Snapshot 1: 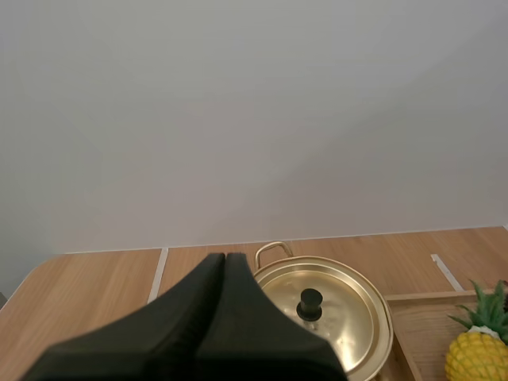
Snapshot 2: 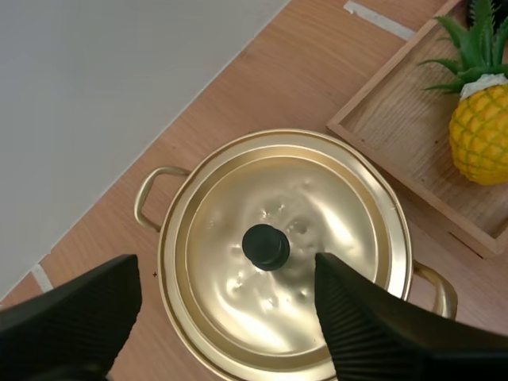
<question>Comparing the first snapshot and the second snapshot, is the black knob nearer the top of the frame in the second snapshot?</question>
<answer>Yes.</answer>
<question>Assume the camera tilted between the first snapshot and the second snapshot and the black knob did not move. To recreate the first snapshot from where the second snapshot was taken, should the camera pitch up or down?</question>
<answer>Up.</answer>
